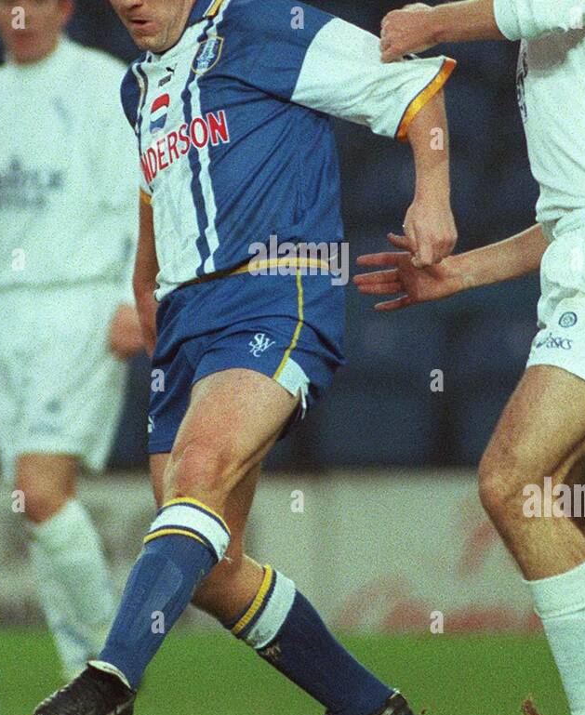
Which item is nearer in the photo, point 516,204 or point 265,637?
point 265,637

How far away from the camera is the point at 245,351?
5162mm

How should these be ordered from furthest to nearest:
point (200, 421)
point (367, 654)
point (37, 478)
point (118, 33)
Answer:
point (118, 33) → point (367, 654) → point (37, 478) → point (200, 421)

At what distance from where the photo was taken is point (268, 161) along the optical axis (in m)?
5.33

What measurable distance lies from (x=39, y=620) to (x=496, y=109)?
3.80 metres

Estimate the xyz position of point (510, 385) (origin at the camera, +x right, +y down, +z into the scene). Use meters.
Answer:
(1.03, 0.13, 10.63)

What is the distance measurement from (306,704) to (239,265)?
10.2 feet

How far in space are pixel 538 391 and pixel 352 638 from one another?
5.24 metres

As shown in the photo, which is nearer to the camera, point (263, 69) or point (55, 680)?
point (263, 69)

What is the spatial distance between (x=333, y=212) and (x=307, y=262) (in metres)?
0.19

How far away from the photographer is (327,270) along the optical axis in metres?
5.36

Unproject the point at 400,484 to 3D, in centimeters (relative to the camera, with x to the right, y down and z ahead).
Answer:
(49, 58, 1023)

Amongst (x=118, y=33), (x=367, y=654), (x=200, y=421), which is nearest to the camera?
(x=200, y=421)

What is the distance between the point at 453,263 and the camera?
5558mm

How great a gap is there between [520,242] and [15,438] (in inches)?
120

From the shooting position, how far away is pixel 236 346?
5177mm

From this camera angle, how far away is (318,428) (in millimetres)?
10769

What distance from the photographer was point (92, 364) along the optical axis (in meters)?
8.15

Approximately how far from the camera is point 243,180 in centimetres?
531

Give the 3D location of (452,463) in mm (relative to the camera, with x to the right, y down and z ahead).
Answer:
(742, 491, 10435)

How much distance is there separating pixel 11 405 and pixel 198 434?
10.9ft

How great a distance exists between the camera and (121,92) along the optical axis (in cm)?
564

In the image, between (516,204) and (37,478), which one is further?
(516,204)
